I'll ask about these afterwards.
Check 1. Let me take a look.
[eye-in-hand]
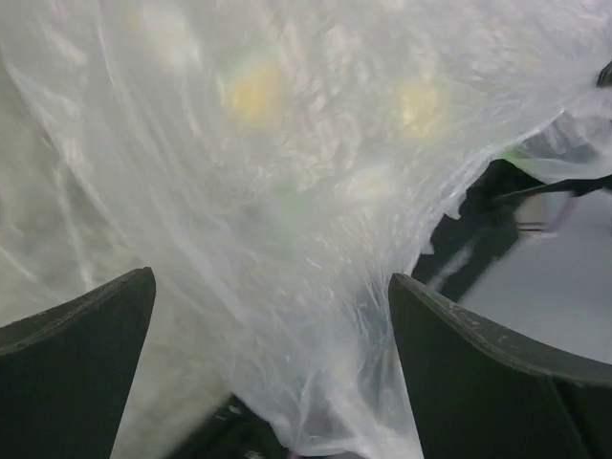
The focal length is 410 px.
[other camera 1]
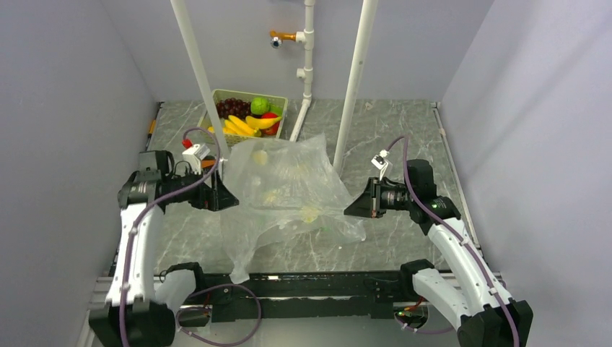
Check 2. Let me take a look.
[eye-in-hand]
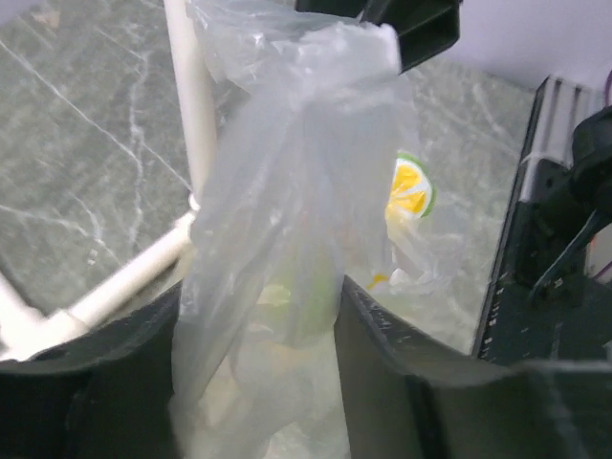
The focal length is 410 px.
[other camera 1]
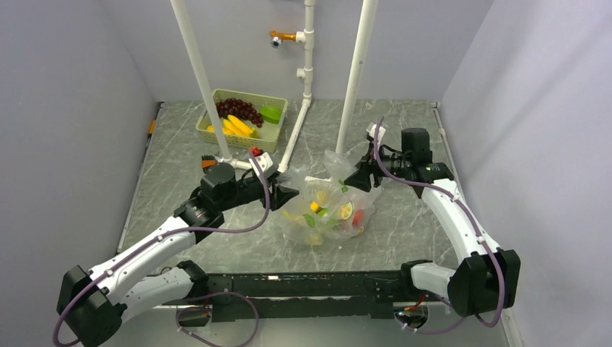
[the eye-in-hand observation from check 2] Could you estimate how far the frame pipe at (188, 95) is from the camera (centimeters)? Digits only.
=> 27.4
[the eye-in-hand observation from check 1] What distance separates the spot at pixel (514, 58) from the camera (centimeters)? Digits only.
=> 30.8
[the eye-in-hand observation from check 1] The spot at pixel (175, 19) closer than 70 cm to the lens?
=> Yep
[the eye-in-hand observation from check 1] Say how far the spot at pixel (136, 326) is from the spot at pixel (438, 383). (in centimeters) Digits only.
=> 9.2
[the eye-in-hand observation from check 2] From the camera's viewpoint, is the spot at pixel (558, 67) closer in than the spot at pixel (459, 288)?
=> Nope
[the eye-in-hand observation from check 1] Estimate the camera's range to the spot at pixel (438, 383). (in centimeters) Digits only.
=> 10.3
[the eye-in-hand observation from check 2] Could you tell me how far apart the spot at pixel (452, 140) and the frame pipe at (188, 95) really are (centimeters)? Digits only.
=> 38.4
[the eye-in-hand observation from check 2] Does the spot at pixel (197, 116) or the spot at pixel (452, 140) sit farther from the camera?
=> spot at pixel (452, 140)
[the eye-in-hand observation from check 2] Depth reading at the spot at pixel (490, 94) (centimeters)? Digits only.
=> 60.8
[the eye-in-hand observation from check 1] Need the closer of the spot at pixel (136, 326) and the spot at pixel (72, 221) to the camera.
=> spot at pixel (136, 326)
